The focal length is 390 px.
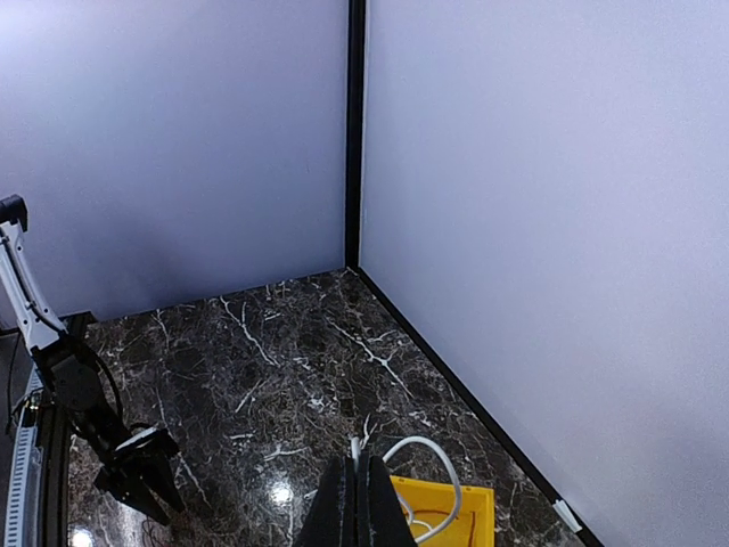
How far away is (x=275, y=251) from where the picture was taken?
98.9 cm

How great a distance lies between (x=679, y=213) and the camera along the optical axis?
0.969ft

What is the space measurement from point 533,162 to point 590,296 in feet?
0.62

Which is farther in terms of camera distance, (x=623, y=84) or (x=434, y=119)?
(x=434, y=119)

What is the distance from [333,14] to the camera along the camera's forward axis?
74.8 centimetres

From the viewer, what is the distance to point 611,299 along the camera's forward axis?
0.40 metres

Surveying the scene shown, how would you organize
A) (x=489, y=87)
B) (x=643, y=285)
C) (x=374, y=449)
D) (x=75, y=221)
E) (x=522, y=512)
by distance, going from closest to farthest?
(x=522, y=512) → (x=643, y=285) → (x=489, y=87) → (x=374, y=449) → (x=75, y=221)

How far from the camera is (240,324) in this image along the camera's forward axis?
83.0 centimetres

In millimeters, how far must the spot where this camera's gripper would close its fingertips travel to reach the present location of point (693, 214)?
398

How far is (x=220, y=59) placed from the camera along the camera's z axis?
70.2cm

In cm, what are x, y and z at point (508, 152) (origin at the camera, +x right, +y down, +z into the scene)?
(21.9, -17.3, 50.5)

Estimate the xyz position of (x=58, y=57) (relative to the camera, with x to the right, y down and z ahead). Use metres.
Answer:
(-0.589, -0.432, 0.540)

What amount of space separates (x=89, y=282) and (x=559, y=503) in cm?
106.6

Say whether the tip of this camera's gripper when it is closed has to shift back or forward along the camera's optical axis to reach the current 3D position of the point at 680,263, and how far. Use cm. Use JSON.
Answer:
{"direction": "forward", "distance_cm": 20.9}

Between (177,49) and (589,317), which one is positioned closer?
(589,317)

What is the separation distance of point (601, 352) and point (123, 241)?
94.1 centimetres

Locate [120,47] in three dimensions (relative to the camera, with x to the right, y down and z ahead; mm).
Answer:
(-468, -455, 595)

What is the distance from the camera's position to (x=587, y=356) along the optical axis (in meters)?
0.44

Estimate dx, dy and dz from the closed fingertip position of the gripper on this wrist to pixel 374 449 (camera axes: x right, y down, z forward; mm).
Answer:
(32, 224, 482)

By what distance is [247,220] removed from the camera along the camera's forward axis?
91.5 cm

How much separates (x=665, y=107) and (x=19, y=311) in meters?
0.78

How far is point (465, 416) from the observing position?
630 millimetres

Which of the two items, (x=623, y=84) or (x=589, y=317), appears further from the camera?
(x=589, y=317)

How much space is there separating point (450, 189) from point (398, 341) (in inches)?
12.97

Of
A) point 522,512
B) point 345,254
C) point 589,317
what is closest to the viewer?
point 522,512

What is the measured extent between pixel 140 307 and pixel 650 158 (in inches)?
41.17

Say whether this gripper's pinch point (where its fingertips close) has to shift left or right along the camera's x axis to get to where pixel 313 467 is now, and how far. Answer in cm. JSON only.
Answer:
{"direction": "left", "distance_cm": 6.1}
